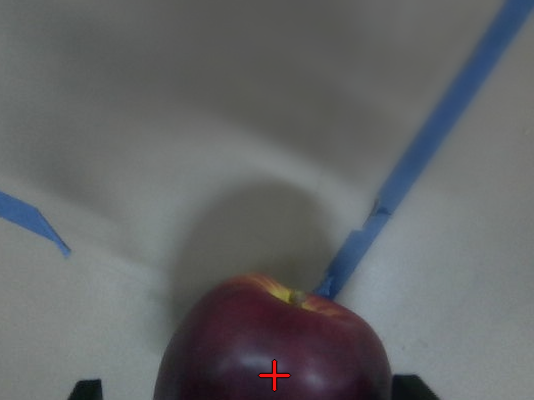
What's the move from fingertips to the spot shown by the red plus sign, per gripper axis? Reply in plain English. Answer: To land the fingertips on the spot shown by the red plus sign, translate the gripper 0.7 cm to the right, 1.4 cm up and 2.1 cm back.
